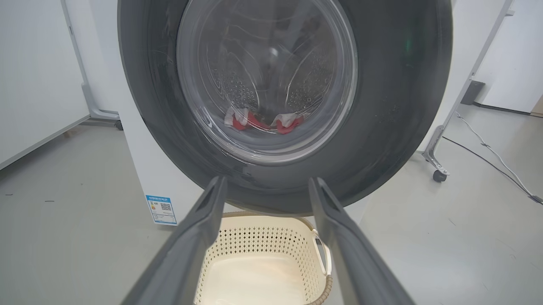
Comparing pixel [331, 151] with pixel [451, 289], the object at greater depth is pixel [451, 289].
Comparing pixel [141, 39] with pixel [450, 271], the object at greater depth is pixel [450, 271].
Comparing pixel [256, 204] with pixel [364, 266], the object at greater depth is pixel [256, 204].
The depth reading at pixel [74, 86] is 0.938 meters.
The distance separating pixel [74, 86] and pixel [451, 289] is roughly 1.640 meters.
